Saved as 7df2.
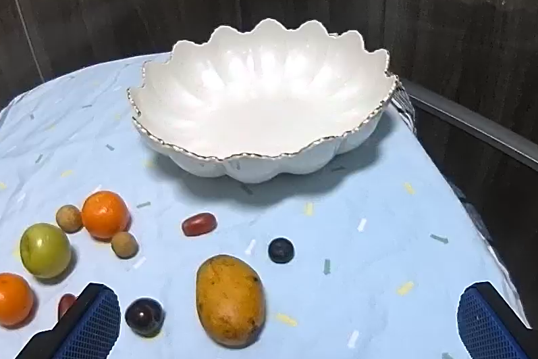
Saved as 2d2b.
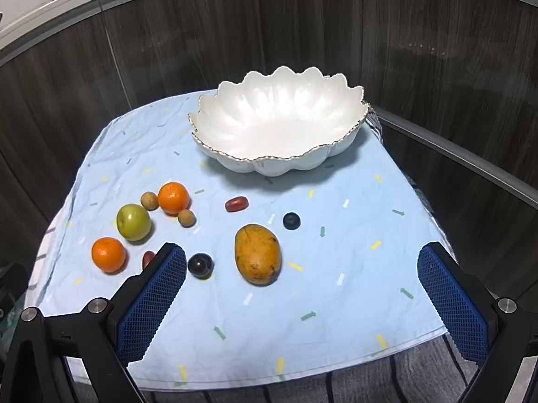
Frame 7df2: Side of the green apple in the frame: left.
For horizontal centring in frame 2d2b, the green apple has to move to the right.
